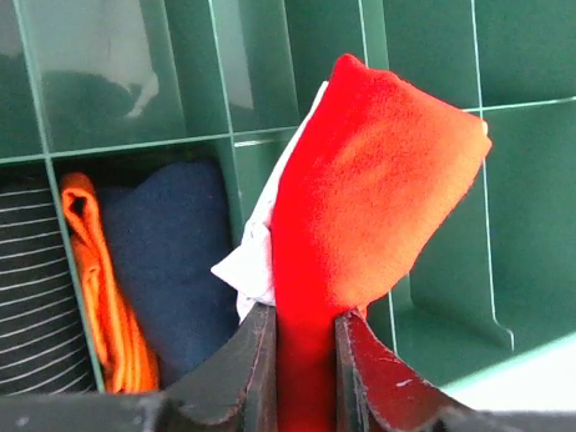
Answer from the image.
<question>Checking: how far is the green compartment bin at (535, 197) from pixel (410, 75), in centimeters? Round it. Use a full sentence.</question>
<answer>A straight line from the green compartment bin at (535, 197) to pixel (410, 75) would be 10 cm long.</answer>
<question>Not the pixel distance, the real one: how far is pixel (498, 90) from pixel (317, 152), in centimeters? Round it. Use a full sentence.</question>
<answer>The direct distance between pixel (498, 90) and pixel (317, 152) works out to 19 cm.</answer>
<question>quick q: the green compartment bin at (535, 197) under 35 cm from the cam?</question>
<answer>yes</answer>
<question>So is pixel (8, 79) further from the camera than 50 cm, would you say?</question>
<answer>no</answer>
<question>How far off is pixel (192, 68) from whoever took this picture, in centimeters? Round it. Use a full sentence.</question>
<answer>Seen from the camera, pixel (192, 68) lies at a depth of 20 cm.</answer>
<question>Give the 3D distance separating pixel (394, 164) and pixel (8, 79). Use centimeters. Round it. Use a full sentence.</question>
<answer>The real-world distance between pixel (394, 164) and pixel (8, 79) is approximately 17 cm.</answer>
